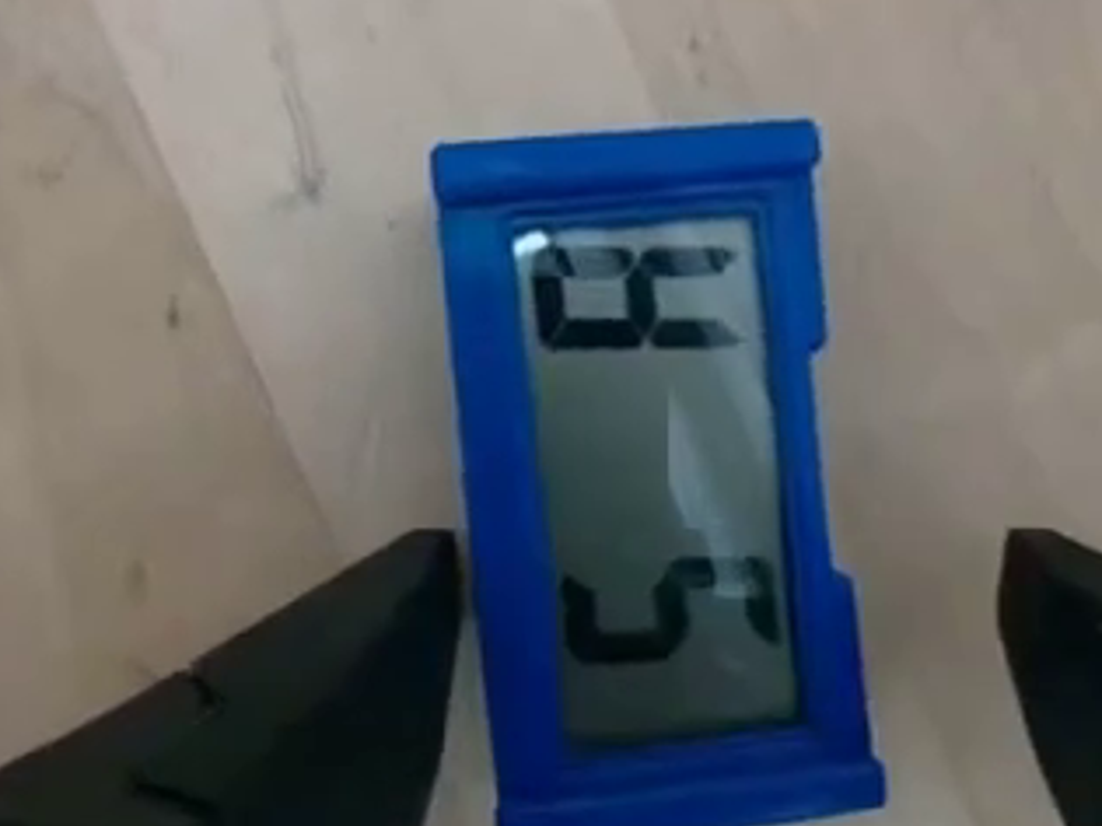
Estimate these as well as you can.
The width across the grey display works out to 20 mm.
Judging from the image, the grey display is about 44 mm long.
